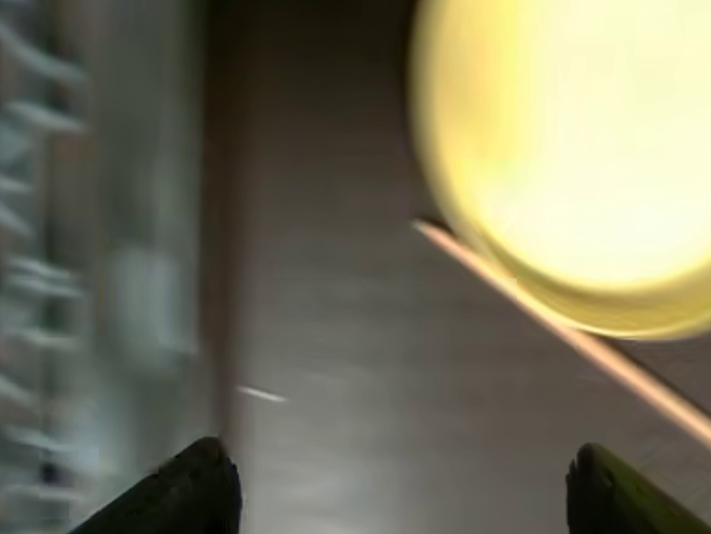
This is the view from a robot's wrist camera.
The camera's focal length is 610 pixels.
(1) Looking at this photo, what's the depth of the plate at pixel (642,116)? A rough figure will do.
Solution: Estimated at 23 cm.
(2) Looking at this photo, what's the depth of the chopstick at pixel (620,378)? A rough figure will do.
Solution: Estimated at 25 cm.
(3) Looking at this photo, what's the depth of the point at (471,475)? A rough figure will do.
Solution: Estimated at 24 cm.
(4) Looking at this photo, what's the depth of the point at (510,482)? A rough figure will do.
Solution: Estimated at 25 cm.
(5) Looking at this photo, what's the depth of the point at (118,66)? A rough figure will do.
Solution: Estimated at 20 cm.
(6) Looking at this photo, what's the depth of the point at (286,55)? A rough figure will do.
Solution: Estimated at 21 cm.
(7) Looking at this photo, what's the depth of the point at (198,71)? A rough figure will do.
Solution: 20 cm from the camera.
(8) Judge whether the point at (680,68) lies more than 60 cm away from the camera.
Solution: No.
